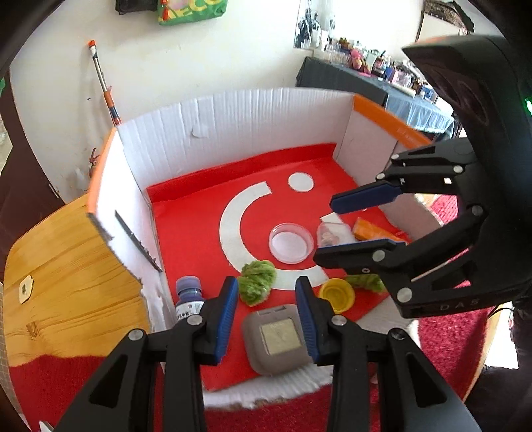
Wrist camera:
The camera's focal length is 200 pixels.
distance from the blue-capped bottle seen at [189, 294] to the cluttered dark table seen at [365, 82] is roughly 43.0 in
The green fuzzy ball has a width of 1.0 in.
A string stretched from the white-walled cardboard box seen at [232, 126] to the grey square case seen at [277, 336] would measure 7.7 in.
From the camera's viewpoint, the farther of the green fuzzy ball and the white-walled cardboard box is the white-walled cardboard box.
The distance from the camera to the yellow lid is 6.5 in.
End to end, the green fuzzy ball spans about 1.5 in.
